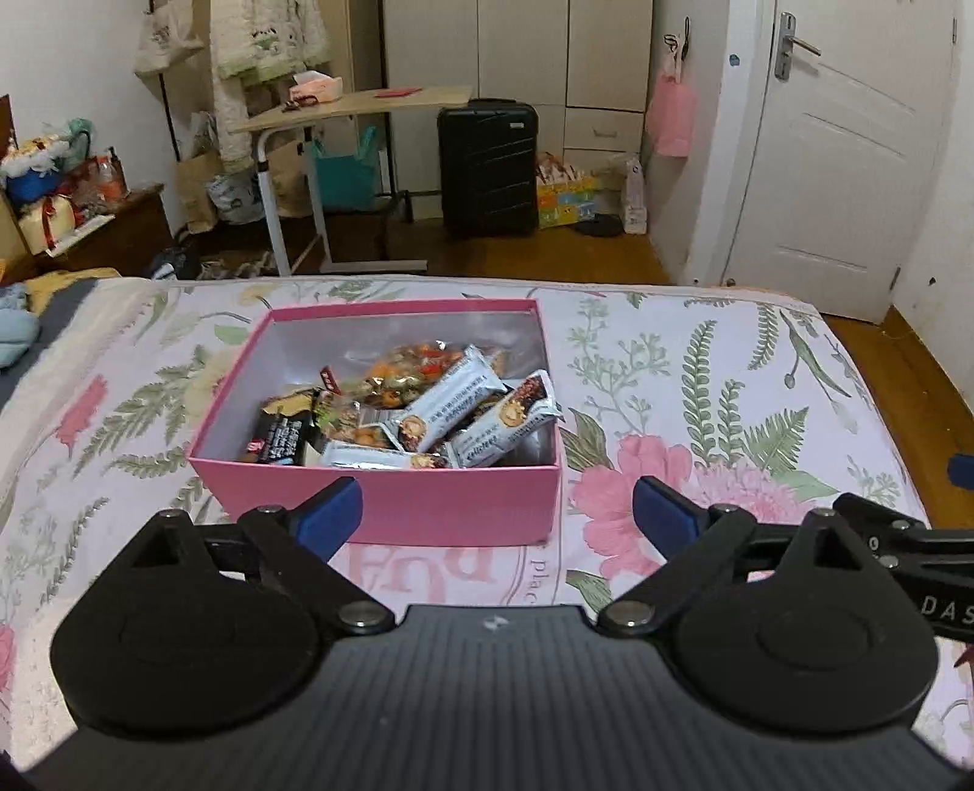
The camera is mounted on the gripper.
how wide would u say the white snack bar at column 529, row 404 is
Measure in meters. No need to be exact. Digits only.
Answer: 0.03
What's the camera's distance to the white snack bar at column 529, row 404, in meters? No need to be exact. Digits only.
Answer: 0.32
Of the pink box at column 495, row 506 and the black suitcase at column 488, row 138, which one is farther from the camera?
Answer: black suitcase
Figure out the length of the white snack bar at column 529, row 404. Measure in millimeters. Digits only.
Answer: 87
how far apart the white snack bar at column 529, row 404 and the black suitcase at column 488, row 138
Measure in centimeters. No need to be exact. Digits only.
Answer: 143
